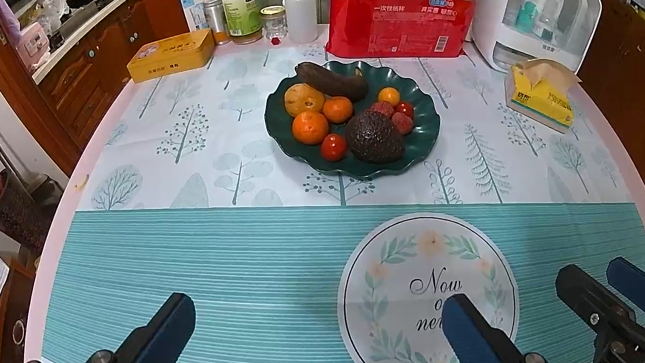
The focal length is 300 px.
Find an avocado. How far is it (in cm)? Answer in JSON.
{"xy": [374, 139], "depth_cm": 31.4}
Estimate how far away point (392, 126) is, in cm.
31.9
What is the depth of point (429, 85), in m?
0.448
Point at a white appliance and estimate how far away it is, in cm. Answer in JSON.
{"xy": [512, 29], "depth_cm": 38.1}
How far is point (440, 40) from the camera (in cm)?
45.6
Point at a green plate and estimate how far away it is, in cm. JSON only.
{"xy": [422, 139], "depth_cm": 35.7}
